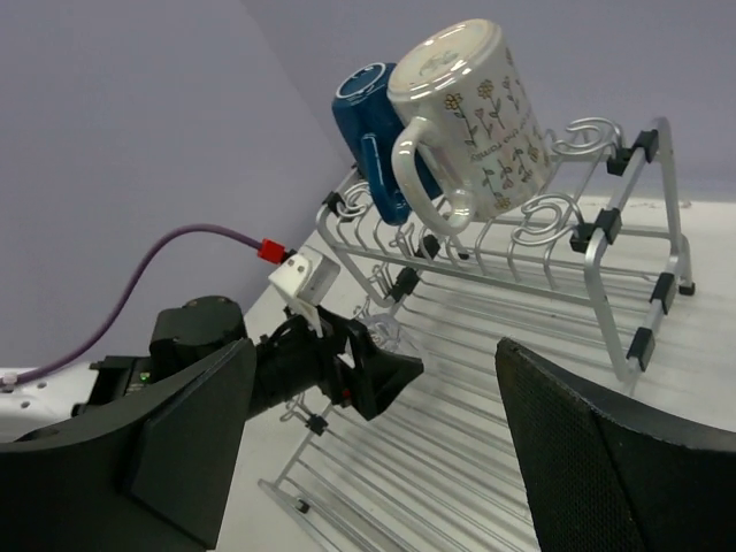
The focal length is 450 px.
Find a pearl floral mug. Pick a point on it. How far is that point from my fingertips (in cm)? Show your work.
Where the fingertips would meet: at (372, 337), depth ≈ 14.9 cm
Pearl floral mug: at (458, 98), depth ≈ 28.4 cm
Ahead = object depth − fingertip depth = 28.4 − 14.9 = 13.5 cm
Right of the fingertips ≈ 5.2 cm
Down from the fingertips ≈ -13.4 cm
Straight-line distance = √(ahead² + right² + down²) = √(13.5² + 5.2² + (-13.4)²) = 19.7 cm
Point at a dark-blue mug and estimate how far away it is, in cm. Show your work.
Pixel: (369, 123)
Opposite edges: (361, 70), (381, 217)
Size in the image = √((381 − 361)² + (217 − 70)²) = 148 px
Actual size ≈ 12.3 cm
Distance = focal length × actual size ÷ size in the image = 450 × 12.3 ÷ 148 = 37.4 cm
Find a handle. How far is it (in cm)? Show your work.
Pixel: (392, 206)
Opposite edges: (361, 140), (400, 223)
Size in the image = √((400 − 361)² + (223 − 140)²) = 92 px
Actual size ≈ 7.5 cm
Distance = focal length × actual size ÷ size in the image = 450 × 7.5 ÷ 92 = 36.7 cm
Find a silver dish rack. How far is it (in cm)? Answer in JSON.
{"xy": [422, 477], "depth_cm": 49.7}
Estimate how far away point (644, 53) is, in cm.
49.8
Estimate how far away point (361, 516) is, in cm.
50.2
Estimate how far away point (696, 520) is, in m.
0.06
